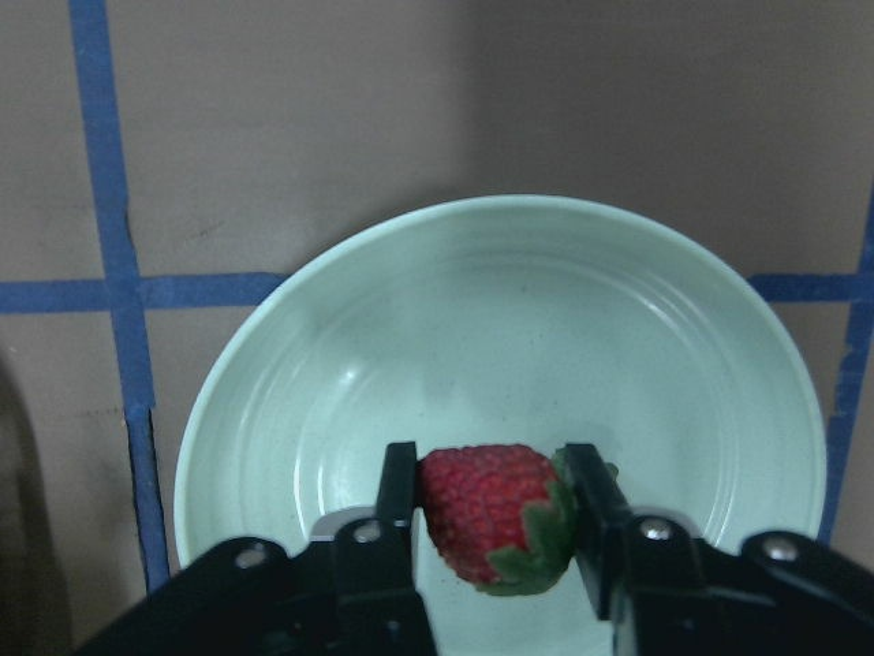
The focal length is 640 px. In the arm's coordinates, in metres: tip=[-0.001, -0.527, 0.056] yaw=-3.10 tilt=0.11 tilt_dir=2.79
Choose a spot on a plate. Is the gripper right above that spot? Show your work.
Plate: pixel (544, 321)
Spot straight below the gripper: (494, 481)
Error right in the image ≈ 0.022 m
Error up in the image ≈ 0.029 m
Image right, in the arm's axes = (cos(yaw), sin(yaw)) = (cos(-3.10), sin(-3.10)) = (-0.999, -0.042)
Image up, in the arm's axes = (-sin(yaw), cos(yaw)) = (0.042, -0.999)
Move = error right × image right + error up × image up = 0.022 × (-0.999, -0.042) + 0.029 × (0.042, -0.999) = (-0.021, -0.030) m
Goal = tip + move = (-0.001, -0.527) + (-0.021, -0.030) = (-0.022, -0.557) m
Distance to move = √((-0.021)² + (-0.030)²) = 0.037 m
Lined up (within 0.02 m)? 0.037 ≥ 0.02, so no
